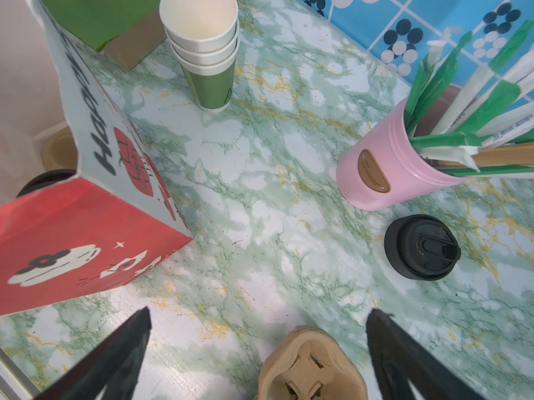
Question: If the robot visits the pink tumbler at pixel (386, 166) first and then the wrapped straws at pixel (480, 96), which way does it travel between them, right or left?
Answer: right

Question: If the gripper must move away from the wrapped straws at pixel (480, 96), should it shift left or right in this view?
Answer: left

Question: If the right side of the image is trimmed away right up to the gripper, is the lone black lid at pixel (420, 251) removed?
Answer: yes

